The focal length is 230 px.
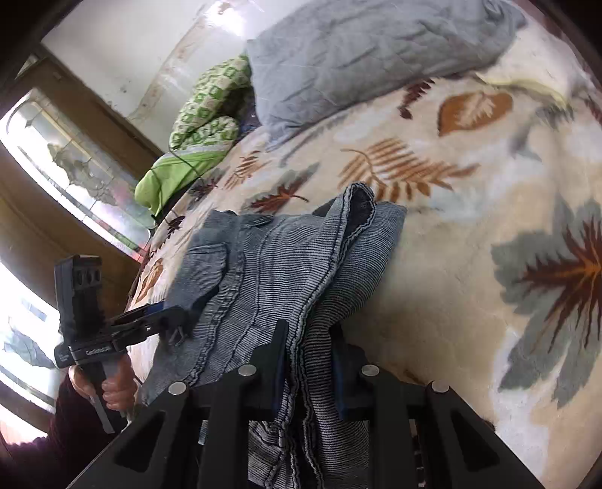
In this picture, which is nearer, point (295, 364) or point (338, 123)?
point (295, 364)

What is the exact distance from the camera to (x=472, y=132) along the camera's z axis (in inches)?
7.26

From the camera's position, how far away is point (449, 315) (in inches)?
4.73

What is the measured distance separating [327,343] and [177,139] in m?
0.760

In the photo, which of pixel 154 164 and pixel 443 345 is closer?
pixel 443 345

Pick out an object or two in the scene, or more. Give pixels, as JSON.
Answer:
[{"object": "window", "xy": [56, 161]}]

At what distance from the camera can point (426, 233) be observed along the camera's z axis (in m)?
0.160

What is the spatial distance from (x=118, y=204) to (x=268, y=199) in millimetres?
1051

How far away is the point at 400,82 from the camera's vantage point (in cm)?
29.5

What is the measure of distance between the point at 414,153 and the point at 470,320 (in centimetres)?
19.8

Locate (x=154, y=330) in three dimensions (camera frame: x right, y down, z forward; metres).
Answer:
(-0.139, 0.061, 0.176)

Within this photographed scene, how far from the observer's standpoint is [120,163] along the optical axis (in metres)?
0.841

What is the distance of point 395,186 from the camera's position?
0.669ft

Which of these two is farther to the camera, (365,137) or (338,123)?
(338,123)

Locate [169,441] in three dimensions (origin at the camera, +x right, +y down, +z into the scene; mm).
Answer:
(-37, 48, 41)

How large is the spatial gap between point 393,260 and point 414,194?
70 mm

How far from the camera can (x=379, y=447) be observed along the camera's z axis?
43mm

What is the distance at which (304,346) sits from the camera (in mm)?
102
